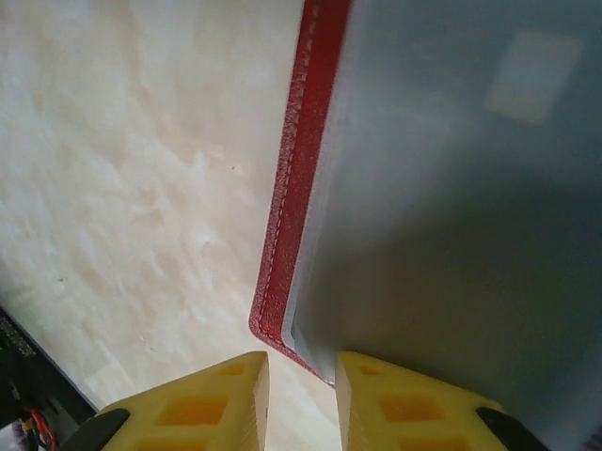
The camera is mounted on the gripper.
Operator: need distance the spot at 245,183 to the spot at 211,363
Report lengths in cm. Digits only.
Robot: 7.5
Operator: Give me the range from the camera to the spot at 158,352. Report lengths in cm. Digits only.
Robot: 15.8
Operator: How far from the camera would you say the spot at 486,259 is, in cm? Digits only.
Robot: 7.2
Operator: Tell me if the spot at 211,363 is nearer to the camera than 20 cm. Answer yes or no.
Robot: Yes.
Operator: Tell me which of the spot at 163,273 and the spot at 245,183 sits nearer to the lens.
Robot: spot at 245,183
